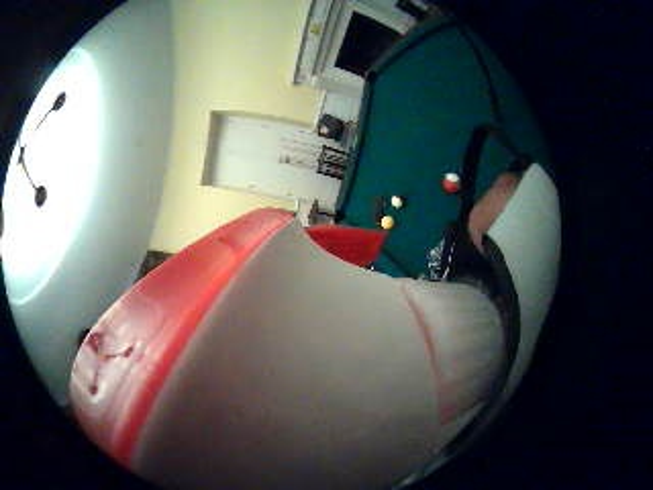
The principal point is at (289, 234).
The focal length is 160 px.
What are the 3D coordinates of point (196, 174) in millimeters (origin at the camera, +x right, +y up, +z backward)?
(-1767, 1142, -2628)

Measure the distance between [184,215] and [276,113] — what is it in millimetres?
2515

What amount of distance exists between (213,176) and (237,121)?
47.70 inches

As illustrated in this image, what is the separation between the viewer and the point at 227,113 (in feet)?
7.529

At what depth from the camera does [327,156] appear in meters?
2.726

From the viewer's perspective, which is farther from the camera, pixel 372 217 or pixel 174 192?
pixel 174 192

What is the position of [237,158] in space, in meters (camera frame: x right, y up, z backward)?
(-1.023, 1.504, -2.842)

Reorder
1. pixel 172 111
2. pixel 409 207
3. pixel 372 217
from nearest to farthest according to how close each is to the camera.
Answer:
pixel 409 207, pixel 372 217, pixel 172 111

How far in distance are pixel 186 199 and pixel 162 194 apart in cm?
64.6

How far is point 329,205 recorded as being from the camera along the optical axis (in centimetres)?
322.7

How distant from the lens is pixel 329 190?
3119mm

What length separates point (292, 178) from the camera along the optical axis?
302.5 cm

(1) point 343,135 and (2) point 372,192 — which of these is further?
(1) point 343,135

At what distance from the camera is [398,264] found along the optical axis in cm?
50.8

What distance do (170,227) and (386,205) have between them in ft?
11.576

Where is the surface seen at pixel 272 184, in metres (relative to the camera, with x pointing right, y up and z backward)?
(-0.343, 0.990, -3.058)

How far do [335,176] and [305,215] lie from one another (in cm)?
93.8

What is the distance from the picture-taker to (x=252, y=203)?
281.0cm

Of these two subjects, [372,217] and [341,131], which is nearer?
[372,217]

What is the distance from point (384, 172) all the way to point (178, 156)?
11.281 feet

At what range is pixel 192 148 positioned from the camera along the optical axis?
2.446 metres

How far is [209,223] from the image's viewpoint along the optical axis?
109.61 inches

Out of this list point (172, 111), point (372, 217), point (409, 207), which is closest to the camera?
point (409, 207)
